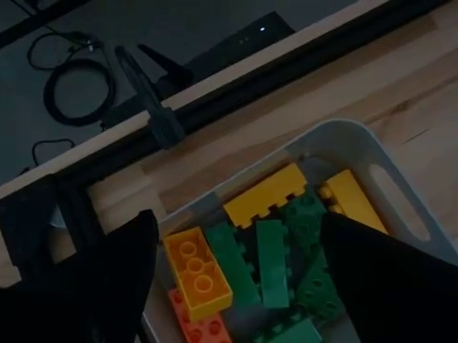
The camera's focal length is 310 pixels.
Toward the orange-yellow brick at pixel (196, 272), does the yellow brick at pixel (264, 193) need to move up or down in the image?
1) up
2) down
2

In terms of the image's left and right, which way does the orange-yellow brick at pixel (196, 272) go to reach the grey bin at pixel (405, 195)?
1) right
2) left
1

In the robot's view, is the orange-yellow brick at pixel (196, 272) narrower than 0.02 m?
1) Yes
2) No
2

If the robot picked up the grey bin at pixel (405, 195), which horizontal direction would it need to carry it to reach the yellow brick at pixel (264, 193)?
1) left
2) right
1

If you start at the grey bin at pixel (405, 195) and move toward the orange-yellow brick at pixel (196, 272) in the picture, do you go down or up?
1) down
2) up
1

